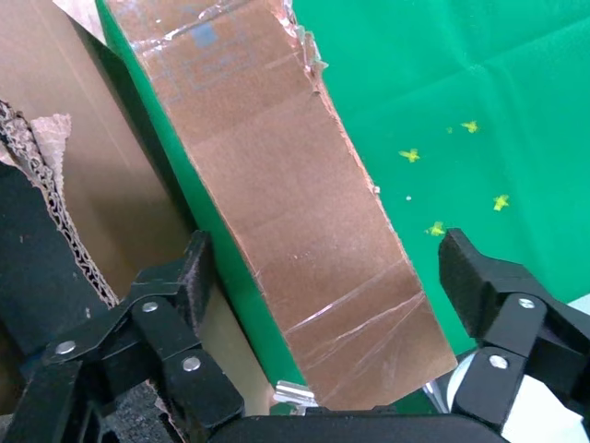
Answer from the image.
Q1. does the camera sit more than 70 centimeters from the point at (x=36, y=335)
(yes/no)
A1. no

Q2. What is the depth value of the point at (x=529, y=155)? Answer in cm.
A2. 39.0 centimeters or so.

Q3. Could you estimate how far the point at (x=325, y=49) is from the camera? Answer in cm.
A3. 36.3 centimeters from the camera.

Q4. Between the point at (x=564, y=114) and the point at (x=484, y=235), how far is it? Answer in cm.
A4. roughly 14.1 centimeters

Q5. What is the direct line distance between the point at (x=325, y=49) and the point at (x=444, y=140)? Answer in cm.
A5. That's roughly 14.1 centimeters.

